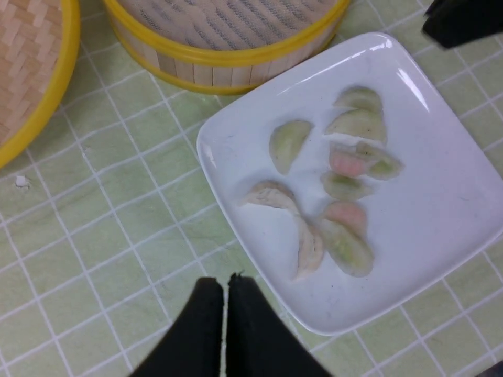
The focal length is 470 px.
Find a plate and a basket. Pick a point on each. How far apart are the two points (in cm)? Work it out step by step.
Plate: at (440, 210), depth ≈ 44.9 cm
Basket: at (179, 32), depth ≈ 46.6 cm
Gap in the image plane ≈ 30.3 cm
Depth gap = 46.6 − 44.9 = 1.7 cm
Distance = √(gap in the image plane² + depth gap²) = √(30.3² + 1.7²) = 30.3 cm
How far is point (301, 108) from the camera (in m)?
0.472
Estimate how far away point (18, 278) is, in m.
0.438
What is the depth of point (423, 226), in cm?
44.5
